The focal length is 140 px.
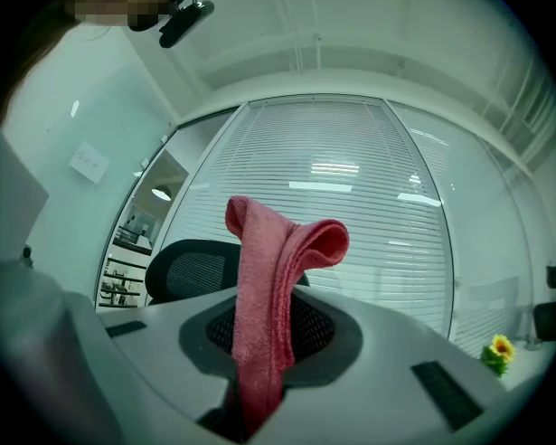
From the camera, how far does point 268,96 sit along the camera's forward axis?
871mm

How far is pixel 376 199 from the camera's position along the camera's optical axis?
16.09 inches

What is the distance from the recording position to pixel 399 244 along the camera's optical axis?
1.100ft

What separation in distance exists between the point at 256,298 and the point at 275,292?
0.011 meters

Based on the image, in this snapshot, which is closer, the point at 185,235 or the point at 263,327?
the point at 263,327

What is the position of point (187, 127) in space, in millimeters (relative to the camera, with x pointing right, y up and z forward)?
(-994, 1037, 1144)

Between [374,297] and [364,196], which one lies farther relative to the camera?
[364,196]

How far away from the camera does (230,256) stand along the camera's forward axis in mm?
250

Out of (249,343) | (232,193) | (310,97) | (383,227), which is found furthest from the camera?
(310,97)

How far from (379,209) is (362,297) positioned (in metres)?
0.279

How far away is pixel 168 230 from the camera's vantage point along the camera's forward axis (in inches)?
19.84

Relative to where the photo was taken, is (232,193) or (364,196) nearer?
(364,196)

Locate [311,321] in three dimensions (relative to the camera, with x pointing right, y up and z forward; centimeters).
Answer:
(2.0, -5.8, 7.0)

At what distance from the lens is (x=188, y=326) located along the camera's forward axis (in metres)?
0.045

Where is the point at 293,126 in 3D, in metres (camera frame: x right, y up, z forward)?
(0.091, 0.554, 0.683)

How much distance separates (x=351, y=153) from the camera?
20.25 inches

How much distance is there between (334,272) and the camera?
354 mm

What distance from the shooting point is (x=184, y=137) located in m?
1.287

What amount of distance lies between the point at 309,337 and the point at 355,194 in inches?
18.70

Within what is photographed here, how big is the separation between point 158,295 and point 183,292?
0.069 m

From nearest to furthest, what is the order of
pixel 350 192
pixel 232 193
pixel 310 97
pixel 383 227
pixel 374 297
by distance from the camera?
pixel 374 297 → pixel 383 227 → pixel 350 192 → pixel 232 193 → pixel 310 97

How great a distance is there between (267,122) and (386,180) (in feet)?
2.491

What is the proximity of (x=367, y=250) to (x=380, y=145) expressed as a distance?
517mm
